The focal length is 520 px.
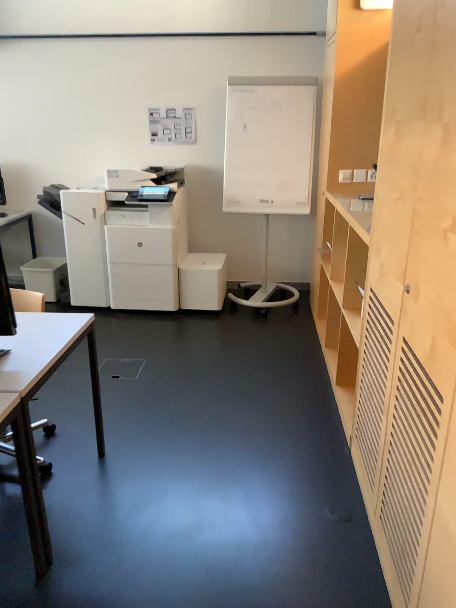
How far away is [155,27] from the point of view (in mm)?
4292

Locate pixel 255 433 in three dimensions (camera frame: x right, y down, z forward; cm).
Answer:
(14, 67, 270)

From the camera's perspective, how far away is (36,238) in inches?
192

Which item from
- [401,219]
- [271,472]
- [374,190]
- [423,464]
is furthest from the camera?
[271,472]

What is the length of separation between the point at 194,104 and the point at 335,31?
1404 mm

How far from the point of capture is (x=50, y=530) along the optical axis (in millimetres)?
2052

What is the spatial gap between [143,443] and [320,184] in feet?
8.23

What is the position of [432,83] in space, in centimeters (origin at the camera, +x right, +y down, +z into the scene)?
(56, -61, 142)

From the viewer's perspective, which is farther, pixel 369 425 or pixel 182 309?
pixel 182 309

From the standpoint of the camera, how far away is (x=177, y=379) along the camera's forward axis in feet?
10.7

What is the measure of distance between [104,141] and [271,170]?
5.15ft

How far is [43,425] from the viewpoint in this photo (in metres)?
2.69

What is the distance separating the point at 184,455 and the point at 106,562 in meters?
0.68

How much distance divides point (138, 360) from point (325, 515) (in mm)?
1748

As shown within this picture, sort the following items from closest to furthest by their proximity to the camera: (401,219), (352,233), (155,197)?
(401,219), (352,233), (155,197)

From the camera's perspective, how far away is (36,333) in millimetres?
2069

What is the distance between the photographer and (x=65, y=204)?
4189 millimetres

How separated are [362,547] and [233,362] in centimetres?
165

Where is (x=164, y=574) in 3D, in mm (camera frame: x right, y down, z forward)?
(-224, 961, 1859)

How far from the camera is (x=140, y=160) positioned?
15.3 ft

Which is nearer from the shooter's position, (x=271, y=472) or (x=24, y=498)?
(x=24, y=498)

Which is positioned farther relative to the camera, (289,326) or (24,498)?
(289,326)

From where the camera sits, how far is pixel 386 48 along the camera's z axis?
7.03 feet
